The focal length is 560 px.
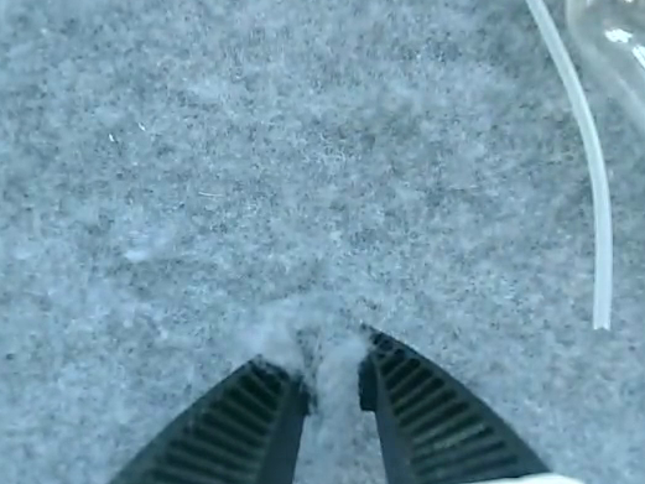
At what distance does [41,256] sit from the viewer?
0.494 ft

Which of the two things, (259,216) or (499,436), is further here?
(259,216)

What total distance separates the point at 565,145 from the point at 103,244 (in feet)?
0.38

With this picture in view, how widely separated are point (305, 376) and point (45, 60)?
111mm

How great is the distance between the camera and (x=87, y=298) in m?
0.15

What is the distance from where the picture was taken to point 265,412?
0.359 ft

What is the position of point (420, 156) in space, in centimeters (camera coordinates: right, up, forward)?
(2.4, 2.1, 13.5)

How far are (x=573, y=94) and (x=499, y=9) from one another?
2.7 cm

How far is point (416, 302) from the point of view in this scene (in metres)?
0.13

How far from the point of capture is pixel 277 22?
145 mm

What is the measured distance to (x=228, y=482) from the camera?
8.7cm

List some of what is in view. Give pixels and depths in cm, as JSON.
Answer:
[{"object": "dip tube", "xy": [593, 149], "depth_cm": 12.6}]

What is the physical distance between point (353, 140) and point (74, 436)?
10.3 centimetres

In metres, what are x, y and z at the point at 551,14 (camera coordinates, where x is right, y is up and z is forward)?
(0.054, 0.054, 0.132)

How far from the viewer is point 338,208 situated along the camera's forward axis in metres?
0.14

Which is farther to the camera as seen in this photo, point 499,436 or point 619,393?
point 619,393

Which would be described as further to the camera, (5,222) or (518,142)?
(5,222)

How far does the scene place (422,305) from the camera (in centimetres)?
13.1
